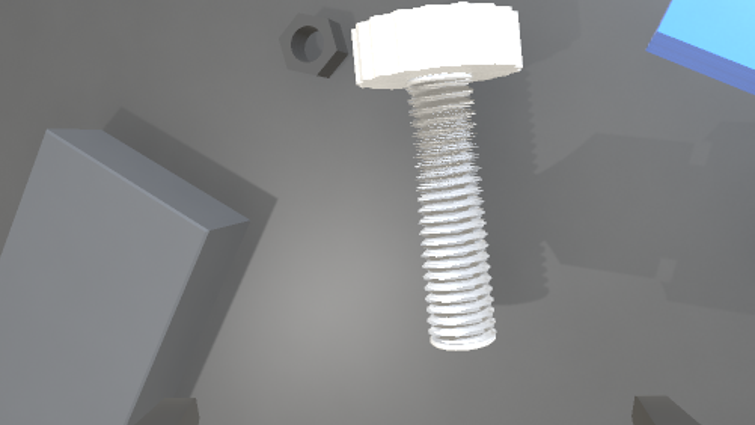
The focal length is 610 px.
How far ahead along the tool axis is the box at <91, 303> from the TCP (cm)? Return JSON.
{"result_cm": 8.9}
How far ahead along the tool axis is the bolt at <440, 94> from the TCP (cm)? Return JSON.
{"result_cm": 7.4}
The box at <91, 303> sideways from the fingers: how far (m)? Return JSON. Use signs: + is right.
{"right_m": -0.113}
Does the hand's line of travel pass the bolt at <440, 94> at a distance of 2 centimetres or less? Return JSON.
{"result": false}
